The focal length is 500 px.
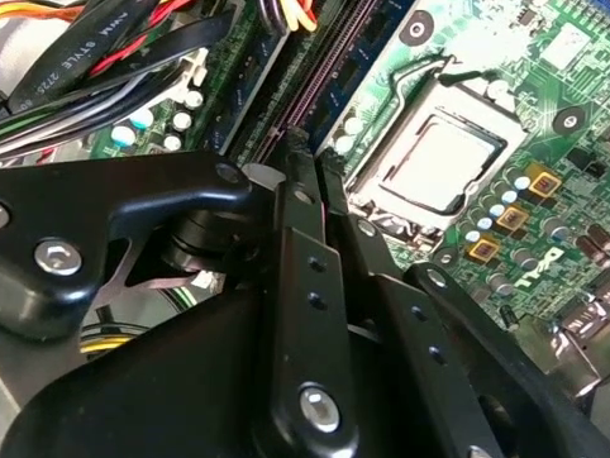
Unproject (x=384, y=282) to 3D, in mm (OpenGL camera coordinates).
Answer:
(16, -11, -102)

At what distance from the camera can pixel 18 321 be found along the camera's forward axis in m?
0.065

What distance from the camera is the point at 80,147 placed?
0.181 meters

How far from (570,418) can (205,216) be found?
3.08 inches

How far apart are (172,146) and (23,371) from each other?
111 millimetres

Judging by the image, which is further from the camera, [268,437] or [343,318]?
[343,318]

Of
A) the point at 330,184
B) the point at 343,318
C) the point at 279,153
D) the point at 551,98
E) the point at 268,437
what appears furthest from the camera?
the point at 551,98

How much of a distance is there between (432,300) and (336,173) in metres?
0.053

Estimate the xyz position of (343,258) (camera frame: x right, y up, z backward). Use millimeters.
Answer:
(9, -7, -118)

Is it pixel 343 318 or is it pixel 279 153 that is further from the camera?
pixel 279 153

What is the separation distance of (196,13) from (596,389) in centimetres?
20.7

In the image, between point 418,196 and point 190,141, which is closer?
point 190,141

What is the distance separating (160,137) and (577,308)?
21.6 cm

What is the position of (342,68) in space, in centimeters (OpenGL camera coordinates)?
(1.2, 5.2, -16.3)

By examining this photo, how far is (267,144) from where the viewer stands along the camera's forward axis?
17.6 centimetres

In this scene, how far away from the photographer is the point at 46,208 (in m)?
0.076

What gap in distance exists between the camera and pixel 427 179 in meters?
0.195

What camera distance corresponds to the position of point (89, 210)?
3.16 inches

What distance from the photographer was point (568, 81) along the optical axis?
0.184m

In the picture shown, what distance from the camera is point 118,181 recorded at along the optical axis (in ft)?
0.297

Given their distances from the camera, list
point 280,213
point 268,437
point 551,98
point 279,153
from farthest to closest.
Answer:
point 551,98 > point 279,153 > point 280,213 > point 268,437

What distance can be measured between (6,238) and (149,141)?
107 millimetres

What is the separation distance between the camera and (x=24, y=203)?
74mm
